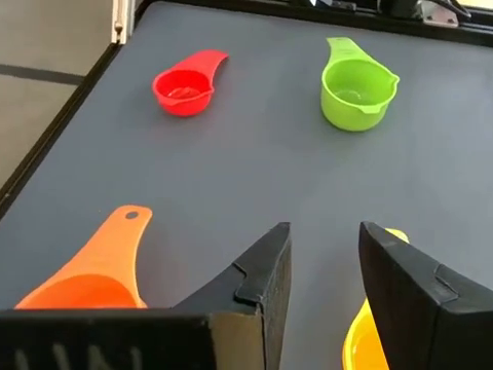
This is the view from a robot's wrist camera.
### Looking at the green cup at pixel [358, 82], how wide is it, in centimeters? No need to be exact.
8 cm

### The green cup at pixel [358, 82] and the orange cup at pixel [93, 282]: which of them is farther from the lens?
The green cup

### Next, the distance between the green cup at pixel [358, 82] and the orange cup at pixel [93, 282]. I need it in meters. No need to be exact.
0.33 m

